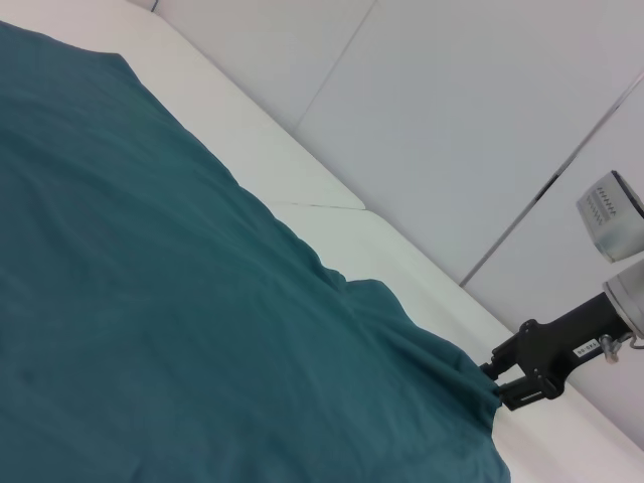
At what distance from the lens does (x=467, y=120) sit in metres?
0.868

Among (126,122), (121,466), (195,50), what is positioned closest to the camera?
(121,466)

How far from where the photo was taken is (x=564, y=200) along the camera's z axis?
2.650 feet

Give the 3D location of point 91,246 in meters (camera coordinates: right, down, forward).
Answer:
(-0.152, 0.001, 0.418)

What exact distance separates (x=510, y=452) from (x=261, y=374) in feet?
0.865

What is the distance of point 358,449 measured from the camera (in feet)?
1.347

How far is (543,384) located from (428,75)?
0.516m

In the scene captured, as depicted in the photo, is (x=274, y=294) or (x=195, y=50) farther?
(x=195, y=50)

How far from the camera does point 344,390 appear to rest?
45.9 centimetres

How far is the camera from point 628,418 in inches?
30.96

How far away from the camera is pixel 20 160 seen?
0.455 metres

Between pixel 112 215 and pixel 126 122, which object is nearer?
pixel 112 215

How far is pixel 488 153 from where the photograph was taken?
855mm

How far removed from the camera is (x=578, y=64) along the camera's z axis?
0.788 m

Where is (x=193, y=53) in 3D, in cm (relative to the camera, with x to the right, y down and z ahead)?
(-21.1, -33.2, 107.2)

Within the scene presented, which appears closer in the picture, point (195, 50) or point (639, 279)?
point (639, 279)

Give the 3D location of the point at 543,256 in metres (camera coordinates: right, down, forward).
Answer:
(0.306, 0.015, 0.826)

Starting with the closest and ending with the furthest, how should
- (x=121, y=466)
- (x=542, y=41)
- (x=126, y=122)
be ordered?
(x=121, y=466)
(x=126, y=122)
(x=542, y=41)

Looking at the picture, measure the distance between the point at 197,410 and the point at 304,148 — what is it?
2.357ft

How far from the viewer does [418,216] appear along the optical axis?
918mm

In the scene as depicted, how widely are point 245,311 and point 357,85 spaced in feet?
1.929

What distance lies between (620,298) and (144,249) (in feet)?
1.243

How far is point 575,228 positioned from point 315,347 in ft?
1.554
